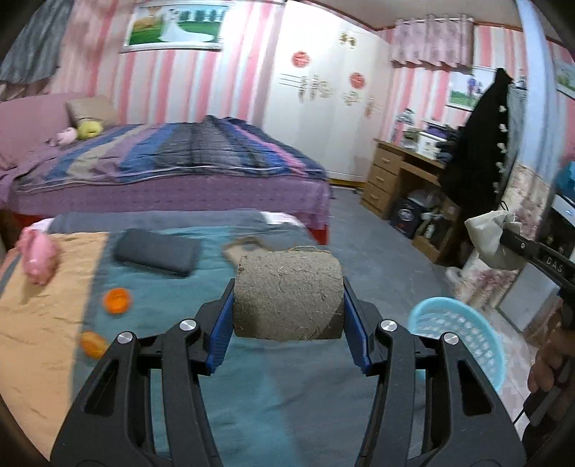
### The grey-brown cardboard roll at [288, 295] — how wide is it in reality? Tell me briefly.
The width of the grey-brown cardboard roll at [288, 295] is 0.051 m.

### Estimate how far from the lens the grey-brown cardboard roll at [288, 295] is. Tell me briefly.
Along the camera's viewing axis, the grey-brown cardboard roll at [288, 295] is 0.100 m out.

